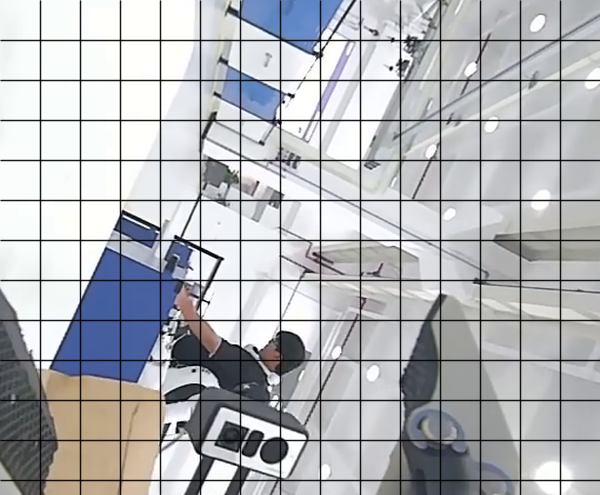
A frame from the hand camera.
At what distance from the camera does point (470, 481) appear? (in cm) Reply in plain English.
8.4 cm.
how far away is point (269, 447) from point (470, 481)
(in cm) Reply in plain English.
~23.2 cm
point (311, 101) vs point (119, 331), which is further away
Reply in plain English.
Looks like point (311, 101).
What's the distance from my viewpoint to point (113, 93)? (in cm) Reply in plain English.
Around 41.0 cm.
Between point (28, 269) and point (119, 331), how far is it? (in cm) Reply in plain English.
About 84.6 cm, straight-line.
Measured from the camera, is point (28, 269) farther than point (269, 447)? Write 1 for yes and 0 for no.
1
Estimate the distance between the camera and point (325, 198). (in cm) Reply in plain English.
Roughly 694.7 cm from the viewpoint.
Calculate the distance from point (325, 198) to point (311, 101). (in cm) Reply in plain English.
Straight line: 140.6 cm.
